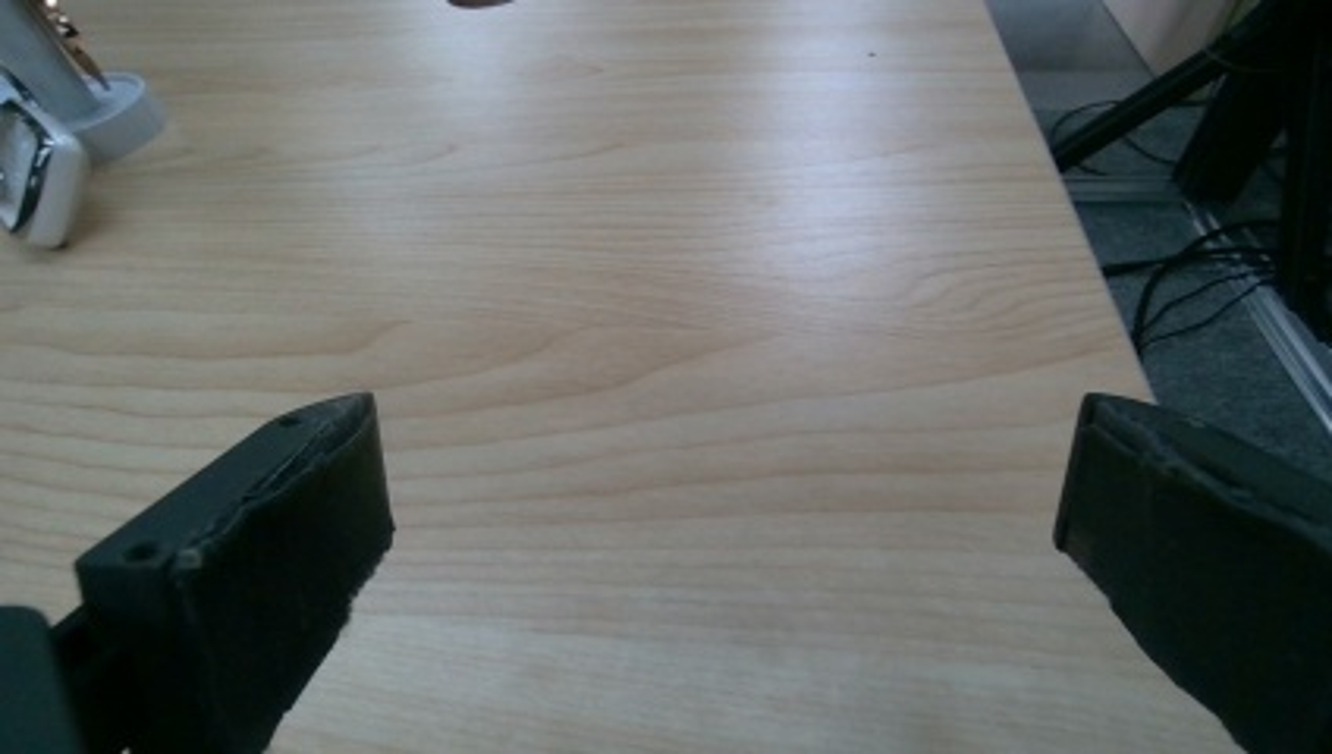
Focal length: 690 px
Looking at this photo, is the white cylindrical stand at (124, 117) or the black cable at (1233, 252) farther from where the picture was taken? The black cable.
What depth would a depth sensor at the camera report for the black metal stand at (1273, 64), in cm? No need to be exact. Approximately 103 cm.
